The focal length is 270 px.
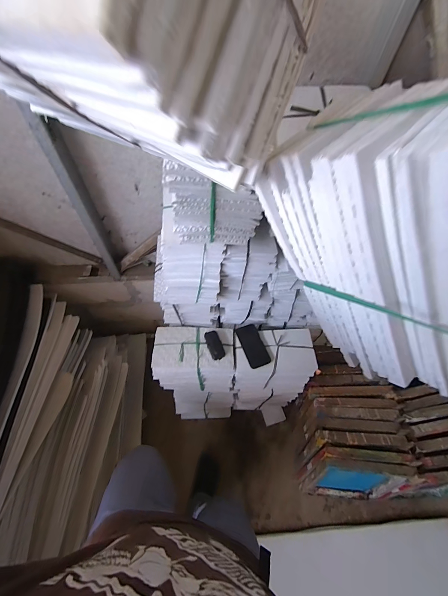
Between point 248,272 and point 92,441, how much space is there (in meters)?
0.968

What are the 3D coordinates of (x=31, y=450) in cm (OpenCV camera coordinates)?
(-65.8, 52.1, 92.2)

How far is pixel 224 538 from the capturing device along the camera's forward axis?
0.573 meters

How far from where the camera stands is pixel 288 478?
50.46 inches

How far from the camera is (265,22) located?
0.160m

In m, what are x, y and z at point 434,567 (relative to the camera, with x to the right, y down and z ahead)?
(0.780, 1.000, 1.001)

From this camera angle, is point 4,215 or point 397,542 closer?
point 4,215

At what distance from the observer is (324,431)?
3.510 feet

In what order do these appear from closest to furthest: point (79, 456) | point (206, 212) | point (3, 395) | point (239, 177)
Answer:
point (239, 177) → point (206, 212) → point (3, 395) → point (79, 456)

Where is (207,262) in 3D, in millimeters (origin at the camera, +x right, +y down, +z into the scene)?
(-44, -95, 724)

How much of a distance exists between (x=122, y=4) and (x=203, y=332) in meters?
0.931

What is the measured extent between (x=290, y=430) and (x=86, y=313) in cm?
118.1

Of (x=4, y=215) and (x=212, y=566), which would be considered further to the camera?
(x=4, y=215)

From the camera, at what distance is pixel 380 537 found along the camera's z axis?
1119 millimetres

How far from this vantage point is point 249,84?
17.6cm

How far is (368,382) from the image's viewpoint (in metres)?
1.200

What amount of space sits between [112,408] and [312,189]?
126.3 centimetres

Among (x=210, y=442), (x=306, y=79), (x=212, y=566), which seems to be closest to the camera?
(x=212, y=566)

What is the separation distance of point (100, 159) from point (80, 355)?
0.852m

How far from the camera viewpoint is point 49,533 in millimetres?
931

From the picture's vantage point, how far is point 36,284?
43.53 inches

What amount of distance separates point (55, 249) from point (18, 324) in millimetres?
345

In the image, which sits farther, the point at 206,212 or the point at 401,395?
the point at 401,395
